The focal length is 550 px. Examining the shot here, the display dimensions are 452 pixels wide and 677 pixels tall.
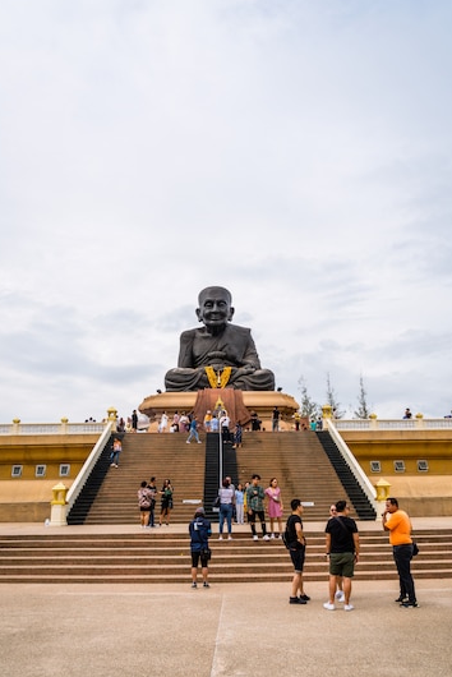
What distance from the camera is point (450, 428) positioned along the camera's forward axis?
19755 mm

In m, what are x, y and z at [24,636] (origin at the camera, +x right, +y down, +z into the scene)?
(-2.11, 3.14, 5.67)

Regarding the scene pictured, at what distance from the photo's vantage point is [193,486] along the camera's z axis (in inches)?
630

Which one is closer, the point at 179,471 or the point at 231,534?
the point at 231,534

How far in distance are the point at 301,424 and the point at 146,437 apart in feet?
29.9

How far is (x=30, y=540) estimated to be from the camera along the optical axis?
11039 mm

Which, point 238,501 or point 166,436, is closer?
point 238,501

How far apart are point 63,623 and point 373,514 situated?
1006 centimetres

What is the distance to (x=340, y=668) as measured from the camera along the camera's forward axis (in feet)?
15.0

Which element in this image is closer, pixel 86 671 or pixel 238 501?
pixel 86 671

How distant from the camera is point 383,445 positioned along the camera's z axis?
19.8 meters

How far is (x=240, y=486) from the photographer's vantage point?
14.8 m

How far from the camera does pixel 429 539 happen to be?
10.9m

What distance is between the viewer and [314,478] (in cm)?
1639

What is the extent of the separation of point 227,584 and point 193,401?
1651 centimetres

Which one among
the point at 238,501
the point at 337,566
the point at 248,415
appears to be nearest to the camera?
the point at 337,566

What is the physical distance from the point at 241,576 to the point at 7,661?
16.9 ft

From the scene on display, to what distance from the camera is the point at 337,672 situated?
4.48 metres

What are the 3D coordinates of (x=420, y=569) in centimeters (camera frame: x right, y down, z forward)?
(340, 404, 960)

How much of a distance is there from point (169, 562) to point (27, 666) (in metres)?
5.37

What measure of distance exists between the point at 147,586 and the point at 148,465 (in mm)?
8667

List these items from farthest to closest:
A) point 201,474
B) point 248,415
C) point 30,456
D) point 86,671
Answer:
point 248,415
point 30,456
point 201,474
point 86,671

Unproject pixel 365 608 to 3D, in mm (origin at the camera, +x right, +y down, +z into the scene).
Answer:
(1777, 3445, 6958)
